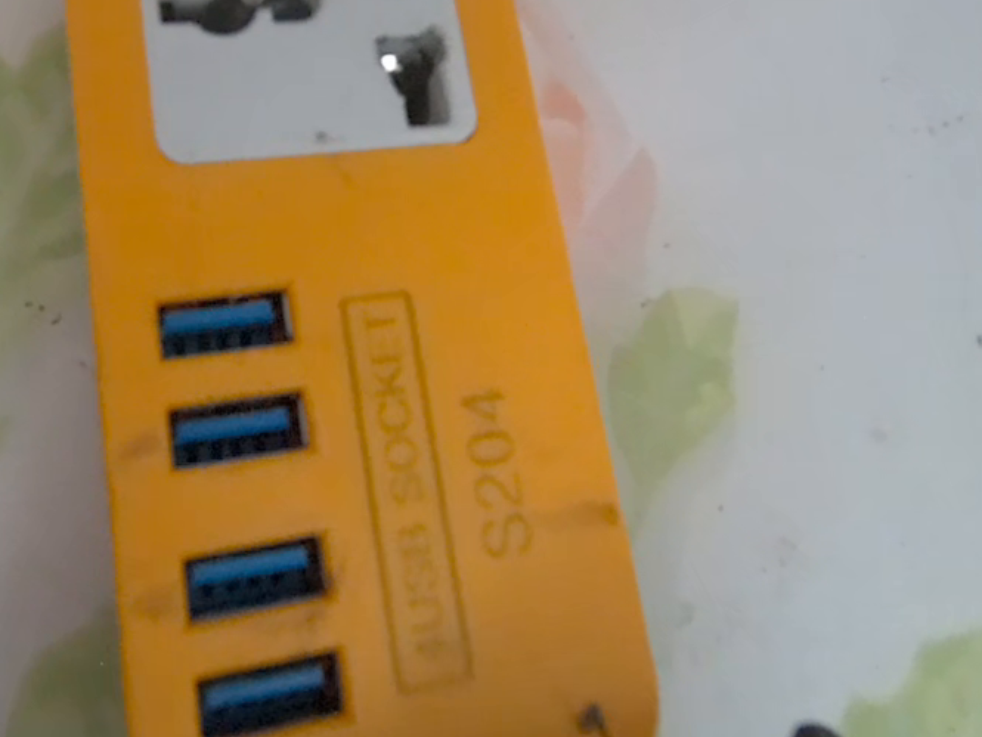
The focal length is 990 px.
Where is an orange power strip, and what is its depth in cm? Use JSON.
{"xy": [372, 560], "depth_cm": 9.4}
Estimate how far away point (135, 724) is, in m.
0.086
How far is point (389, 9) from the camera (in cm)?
11.0
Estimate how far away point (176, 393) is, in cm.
9.4
